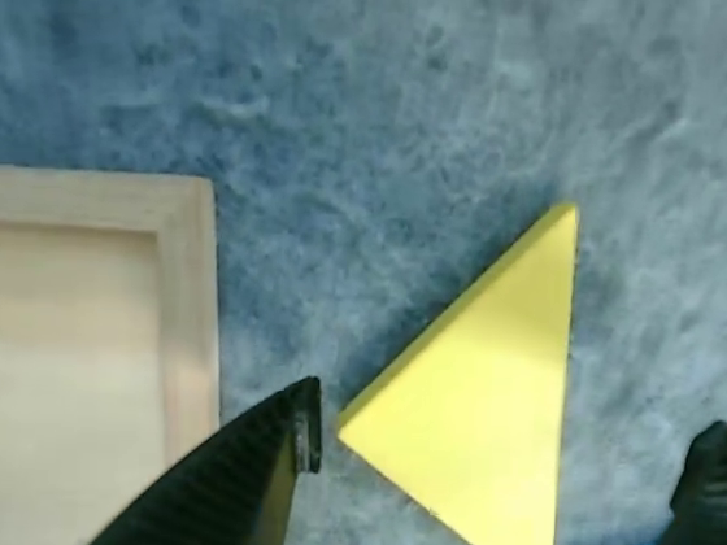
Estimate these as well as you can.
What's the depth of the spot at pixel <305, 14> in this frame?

111 mm

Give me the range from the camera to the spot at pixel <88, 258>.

124 mm

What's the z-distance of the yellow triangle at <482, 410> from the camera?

126 mm

